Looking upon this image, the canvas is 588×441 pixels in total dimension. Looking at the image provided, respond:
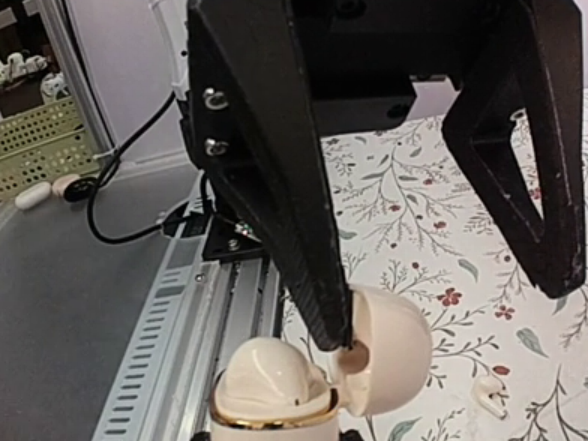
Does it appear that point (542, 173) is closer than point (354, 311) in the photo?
No

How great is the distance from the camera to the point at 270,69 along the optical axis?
99mm

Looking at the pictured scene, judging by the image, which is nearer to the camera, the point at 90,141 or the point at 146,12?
the point at 146,12

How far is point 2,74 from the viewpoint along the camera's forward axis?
111.2 cm

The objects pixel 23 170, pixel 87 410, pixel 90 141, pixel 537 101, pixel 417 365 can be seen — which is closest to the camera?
pixel 417 365

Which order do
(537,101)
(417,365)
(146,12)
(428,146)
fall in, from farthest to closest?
(146,12)
(428,146)
(537,101)
(417,365)

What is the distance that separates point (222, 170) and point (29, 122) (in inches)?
39.70

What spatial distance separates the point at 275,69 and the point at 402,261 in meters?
0.351

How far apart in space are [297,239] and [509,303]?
0.305 meters

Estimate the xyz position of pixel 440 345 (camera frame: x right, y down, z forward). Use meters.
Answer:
(0.102, 0.088, 0.342)

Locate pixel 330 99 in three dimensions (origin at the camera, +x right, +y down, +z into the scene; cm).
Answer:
(1.1, -3.6, 15.0)

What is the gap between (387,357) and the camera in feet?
0.290

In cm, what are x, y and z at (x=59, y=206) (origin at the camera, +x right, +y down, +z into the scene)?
(-35.5, -1.9, 72.0)

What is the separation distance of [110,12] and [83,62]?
0.293 feet

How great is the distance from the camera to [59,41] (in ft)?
2.151

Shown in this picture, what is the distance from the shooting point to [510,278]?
0.376 m

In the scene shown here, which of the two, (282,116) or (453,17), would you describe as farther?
(453,17)

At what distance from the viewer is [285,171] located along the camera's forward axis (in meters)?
0.099

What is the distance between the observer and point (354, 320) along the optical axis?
9.9cm

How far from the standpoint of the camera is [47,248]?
61.0 centimetres

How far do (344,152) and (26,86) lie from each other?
0.934 m

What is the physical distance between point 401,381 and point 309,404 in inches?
0.80

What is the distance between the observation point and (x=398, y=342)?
0.090m
